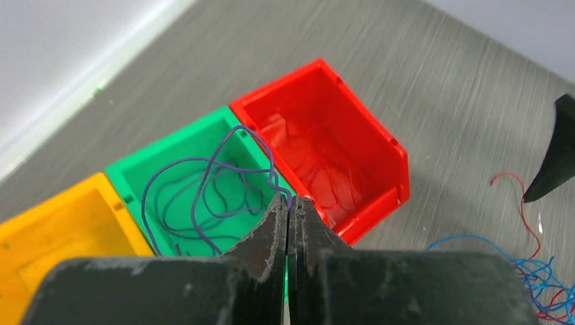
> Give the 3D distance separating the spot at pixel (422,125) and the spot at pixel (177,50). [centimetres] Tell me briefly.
Roughly 34.2 centimetres.
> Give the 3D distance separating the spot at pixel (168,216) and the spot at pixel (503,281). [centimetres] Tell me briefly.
Roughly 34.2 centimetres.
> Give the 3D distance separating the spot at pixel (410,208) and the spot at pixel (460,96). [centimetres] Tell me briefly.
Roughly 20.5 centimetres.
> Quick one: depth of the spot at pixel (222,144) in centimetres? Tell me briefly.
It's roughly 33.3 centimetres from the lens.
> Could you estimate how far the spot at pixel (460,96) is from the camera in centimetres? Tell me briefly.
I'd estimate 47.2 centimetres.
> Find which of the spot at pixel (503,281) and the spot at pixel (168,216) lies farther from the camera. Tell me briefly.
The spot at pixel (168,216), I'd say.
